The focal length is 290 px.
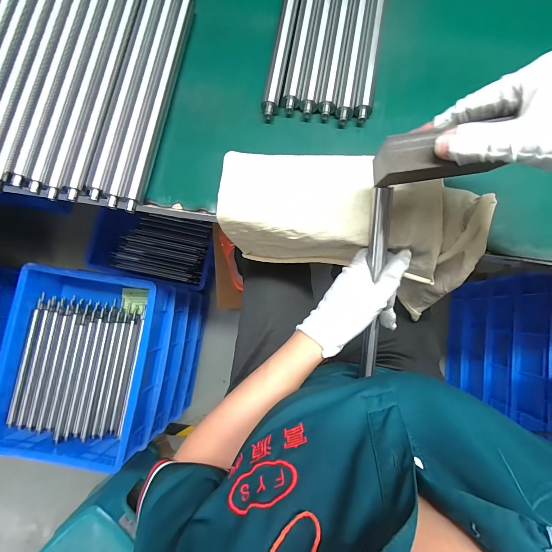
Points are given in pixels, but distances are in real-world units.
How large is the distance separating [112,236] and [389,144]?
3.489 feet

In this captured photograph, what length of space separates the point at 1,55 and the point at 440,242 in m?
0.511

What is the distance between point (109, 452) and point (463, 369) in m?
0.978

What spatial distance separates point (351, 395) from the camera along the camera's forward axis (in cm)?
23.1

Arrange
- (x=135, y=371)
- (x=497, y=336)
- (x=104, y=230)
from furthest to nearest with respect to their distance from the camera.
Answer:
(x=104, y=230) → (x=497, y=336) → (x=135, y=371)

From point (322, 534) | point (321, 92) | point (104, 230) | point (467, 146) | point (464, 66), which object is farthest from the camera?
point (104, 230)

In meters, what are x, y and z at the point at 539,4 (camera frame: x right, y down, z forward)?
(0.370, -0.380, 0.398)

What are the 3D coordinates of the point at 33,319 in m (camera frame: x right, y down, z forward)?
(-0.536, 0.099, 0.666)

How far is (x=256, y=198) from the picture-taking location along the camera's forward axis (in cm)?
31.1

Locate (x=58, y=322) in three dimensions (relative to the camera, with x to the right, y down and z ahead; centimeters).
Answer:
(-48.2, 10.6, 66.5)

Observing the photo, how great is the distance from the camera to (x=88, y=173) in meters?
0.310

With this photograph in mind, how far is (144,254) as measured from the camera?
0.999m

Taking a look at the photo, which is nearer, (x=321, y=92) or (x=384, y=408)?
(x=384, y=408)

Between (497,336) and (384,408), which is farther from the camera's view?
(497,336)

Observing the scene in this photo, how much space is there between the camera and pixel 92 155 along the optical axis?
1.026ft

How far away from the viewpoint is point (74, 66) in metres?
0.335

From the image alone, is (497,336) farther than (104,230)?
No

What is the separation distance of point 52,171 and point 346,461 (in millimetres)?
382

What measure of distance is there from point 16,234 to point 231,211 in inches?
54.56

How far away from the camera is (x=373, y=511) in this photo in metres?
0.158

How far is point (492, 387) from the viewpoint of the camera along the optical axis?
739 mm

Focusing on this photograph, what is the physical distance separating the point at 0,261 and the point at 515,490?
161.7cm

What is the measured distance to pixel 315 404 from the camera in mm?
230
